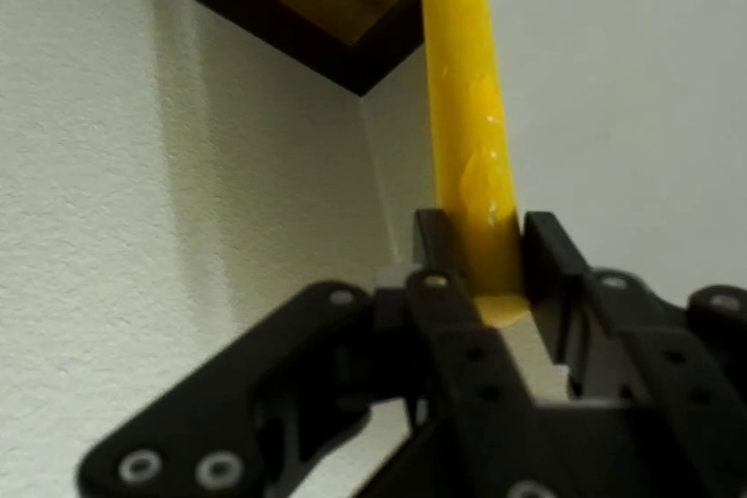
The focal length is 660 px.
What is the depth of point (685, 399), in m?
0.088
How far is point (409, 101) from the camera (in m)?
0.955
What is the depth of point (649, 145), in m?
0.343
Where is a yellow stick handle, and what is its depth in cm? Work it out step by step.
Pixel: (466, 114)
Edge pixels: (428, 93), (498, 84)
Size in pixels = sqrt((498 - 428)^2 + (93 - 84)^2) = 71 px
True size ≈ 2.0 cm
Depth = focal length * true size / size in pixels = 660 * 2.0 / 71 = 18.6 cm
